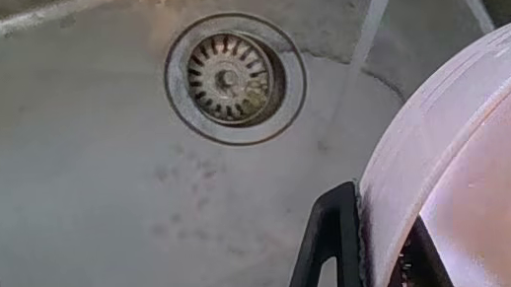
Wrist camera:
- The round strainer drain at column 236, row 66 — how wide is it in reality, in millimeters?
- I'd say 116 mm.
